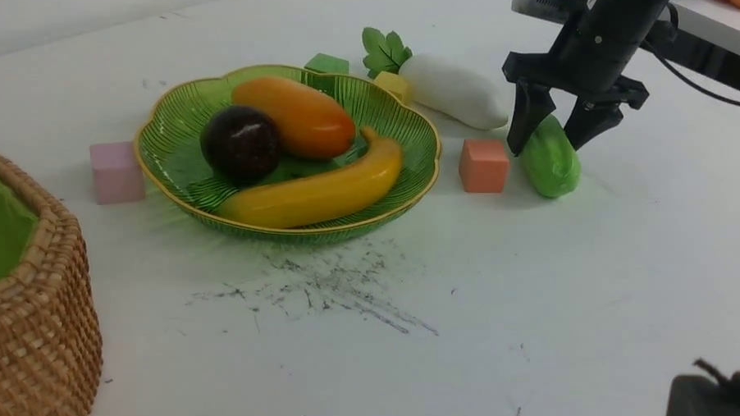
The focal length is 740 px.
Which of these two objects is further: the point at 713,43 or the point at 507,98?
the point at 713,43

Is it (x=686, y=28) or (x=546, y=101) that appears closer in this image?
(x=546, y=101)

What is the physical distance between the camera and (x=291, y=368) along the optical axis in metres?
0.466

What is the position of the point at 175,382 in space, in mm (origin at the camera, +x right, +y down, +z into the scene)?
(-116, 105, 451)

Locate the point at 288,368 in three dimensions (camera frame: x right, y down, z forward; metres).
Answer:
(-0.051, 0.101, 0.467)

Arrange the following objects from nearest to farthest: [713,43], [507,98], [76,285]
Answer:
[76,285] → [507,98] → [713,43]

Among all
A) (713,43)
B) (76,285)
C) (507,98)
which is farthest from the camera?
(713,43)

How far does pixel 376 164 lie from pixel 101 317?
0.226 meters

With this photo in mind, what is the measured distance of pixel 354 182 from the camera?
1.868 feet

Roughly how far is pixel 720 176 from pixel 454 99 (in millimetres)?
268

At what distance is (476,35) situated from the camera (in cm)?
91.3

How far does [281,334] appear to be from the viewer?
0.488 m

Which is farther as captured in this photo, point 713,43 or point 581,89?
point 713,43

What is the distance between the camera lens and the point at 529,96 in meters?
0.614

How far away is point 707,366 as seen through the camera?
0.490 metres

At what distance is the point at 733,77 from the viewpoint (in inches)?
44.77

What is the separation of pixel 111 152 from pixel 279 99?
133mm

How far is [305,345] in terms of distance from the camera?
0.483 meters

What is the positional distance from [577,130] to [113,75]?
440 mm

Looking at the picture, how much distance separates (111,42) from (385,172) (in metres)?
0.372

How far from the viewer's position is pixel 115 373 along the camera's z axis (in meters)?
0.452

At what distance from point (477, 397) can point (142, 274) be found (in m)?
0.242

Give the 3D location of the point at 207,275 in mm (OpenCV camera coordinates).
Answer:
(-113, 47, 527)
